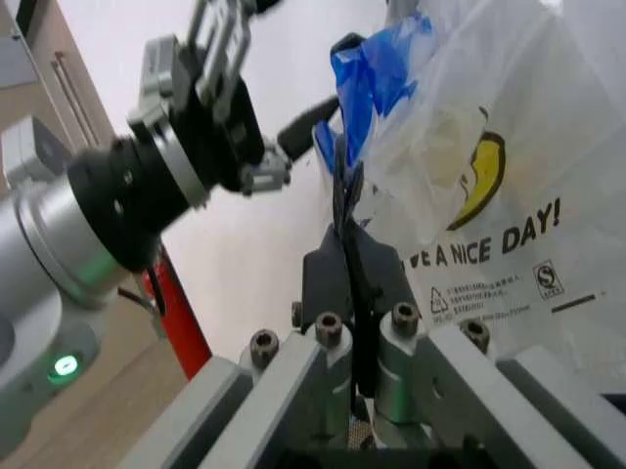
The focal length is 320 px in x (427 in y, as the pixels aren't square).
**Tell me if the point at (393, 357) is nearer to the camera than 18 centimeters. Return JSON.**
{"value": true}

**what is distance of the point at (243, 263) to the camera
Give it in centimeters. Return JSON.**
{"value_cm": 75.2}

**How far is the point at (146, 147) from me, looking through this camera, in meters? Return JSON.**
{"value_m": 0.193}

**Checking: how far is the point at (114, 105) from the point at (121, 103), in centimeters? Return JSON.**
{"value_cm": 3.1}

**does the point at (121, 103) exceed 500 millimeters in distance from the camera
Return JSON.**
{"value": true}

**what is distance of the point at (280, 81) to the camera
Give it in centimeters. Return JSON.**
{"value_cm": 55.0}

